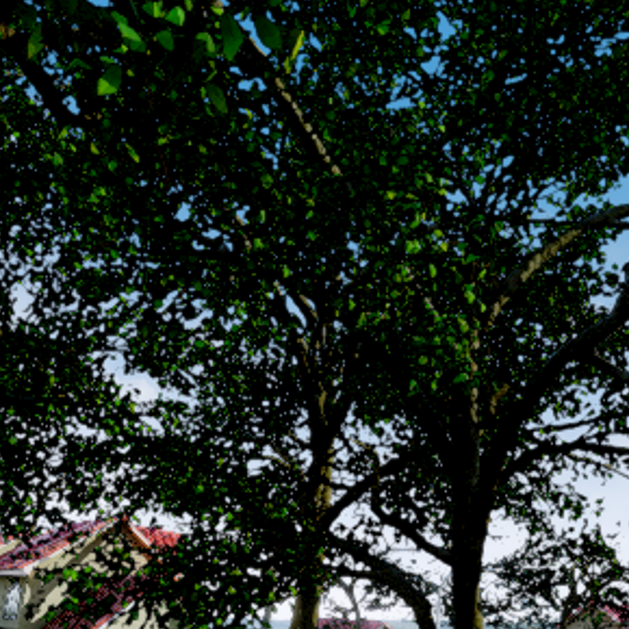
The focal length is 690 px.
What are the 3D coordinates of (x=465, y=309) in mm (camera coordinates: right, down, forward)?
(2702, 34, 12888)

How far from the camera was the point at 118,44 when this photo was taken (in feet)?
26.1

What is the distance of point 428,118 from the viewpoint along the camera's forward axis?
29.7 feet

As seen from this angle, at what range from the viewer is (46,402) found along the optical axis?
39.4 ft

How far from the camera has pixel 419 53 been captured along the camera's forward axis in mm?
8052

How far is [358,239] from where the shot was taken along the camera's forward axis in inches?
370

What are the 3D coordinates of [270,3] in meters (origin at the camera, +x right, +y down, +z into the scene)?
(-0.17, -1.07, 2.80)

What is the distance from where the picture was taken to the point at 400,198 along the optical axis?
24.7 feet

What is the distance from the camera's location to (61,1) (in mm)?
3070

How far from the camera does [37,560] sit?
29.7m

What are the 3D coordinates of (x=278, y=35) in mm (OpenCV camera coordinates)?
(-141, -1002, 2920)

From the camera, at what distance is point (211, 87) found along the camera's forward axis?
10.8 feet
